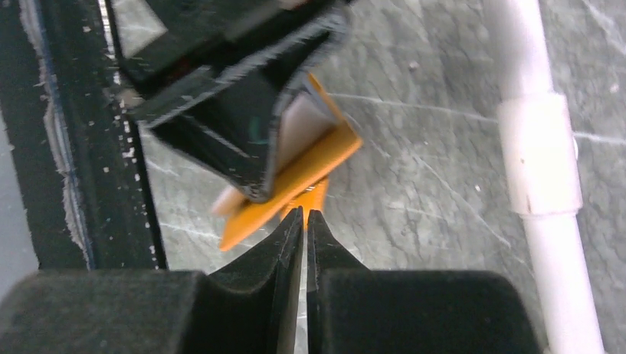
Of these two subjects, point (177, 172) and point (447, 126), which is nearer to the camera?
point (447, 126)

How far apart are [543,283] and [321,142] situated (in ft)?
0.496

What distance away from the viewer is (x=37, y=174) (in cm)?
29.0

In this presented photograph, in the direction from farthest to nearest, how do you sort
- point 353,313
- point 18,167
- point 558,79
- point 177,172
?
point 18,167 → point 177,172 → point 558,79 → point 353,313

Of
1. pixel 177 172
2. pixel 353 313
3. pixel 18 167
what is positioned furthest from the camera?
pixel 18 167

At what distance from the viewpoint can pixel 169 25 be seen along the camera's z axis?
0.412 feet

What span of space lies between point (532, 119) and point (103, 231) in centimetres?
32.7

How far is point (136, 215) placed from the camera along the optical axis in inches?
11.04

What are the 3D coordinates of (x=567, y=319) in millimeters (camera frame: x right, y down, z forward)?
(140, 79, 180)

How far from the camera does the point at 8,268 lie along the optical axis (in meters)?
0.302

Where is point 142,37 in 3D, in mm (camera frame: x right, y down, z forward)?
(-139, -114, 271)

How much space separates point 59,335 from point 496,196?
254 millimetres

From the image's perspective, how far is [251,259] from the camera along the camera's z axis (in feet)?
0.293

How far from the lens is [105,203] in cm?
28.5

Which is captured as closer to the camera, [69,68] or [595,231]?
[595,231]

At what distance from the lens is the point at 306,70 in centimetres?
12.7

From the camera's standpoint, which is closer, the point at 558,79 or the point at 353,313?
the point at 353,313

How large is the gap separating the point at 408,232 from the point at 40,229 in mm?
314

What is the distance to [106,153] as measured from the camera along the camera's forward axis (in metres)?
0.282

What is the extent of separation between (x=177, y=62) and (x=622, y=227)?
0.947 ft

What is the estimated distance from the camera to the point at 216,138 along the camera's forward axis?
163mm

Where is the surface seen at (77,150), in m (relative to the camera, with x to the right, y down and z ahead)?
(-0.203, -0.023, 0.286)

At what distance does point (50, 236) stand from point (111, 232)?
58 millimetres
